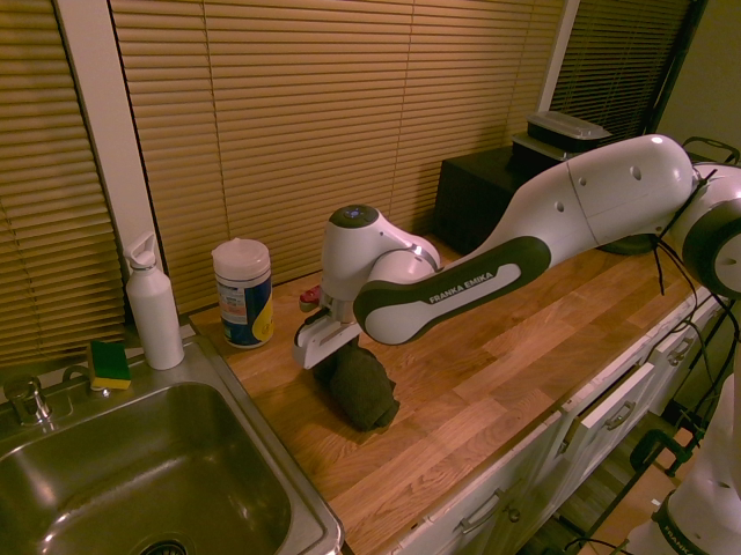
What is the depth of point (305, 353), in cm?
72.7
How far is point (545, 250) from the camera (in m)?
0.53
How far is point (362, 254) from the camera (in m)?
0.65
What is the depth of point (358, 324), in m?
0.80
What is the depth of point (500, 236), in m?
0.54
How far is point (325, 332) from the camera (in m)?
0.73
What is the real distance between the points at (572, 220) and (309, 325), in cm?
39.6
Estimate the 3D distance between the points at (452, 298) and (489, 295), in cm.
4.4
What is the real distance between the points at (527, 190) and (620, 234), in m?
0.12
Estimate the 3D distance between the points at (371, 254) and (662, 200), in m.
0.36
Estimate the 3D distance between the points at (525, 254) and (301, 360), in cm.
39.0
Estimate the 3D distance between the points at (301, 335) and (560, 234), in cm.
39.6
